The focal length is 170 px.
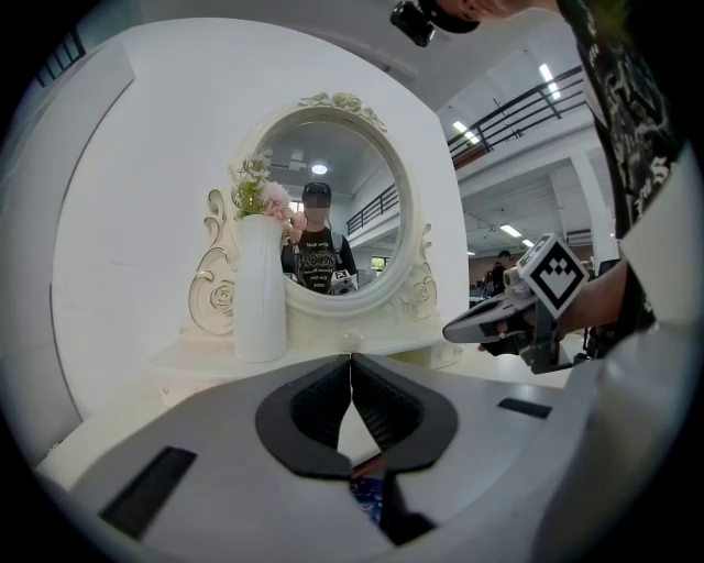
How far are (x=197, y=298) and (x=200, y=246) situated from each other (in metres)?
0.105

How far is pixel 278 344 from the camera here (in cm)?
25.1

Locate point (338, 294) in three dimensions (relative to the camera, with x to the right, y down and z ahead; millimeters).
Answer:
(-30, 38, 407)

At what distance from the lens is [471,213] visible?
120.06 inches

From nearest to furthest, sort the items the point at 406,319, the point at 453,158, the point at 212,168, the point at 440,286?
the point at 212,168 < the point at 406,319 < the point at 440,286 < the point at 453,158

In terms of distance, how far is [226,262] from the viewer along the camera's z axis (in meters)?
0.288

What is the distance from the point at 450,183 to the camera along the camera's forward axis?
0.650 metres

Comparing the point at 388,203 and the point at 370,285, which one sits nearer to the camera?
the point at 370,285

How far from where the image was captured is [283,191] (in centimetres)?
25.7

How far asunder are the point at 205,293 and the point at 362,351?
13.01 inches

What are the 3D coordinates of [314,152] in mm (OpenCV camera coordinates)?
(-106, -371, 410)

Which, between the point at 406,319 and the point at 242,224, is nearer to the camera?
the point at 242,224

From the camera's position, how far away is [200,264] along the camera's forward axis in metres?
0.268

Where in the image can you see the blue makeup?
[369, 501]

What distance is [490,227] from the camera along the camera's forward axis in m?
3.319

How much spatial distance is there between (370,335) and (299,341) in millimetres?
165

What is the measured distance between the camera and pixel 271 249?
0.257 m

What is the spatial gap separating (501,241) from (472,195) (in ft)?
9.149
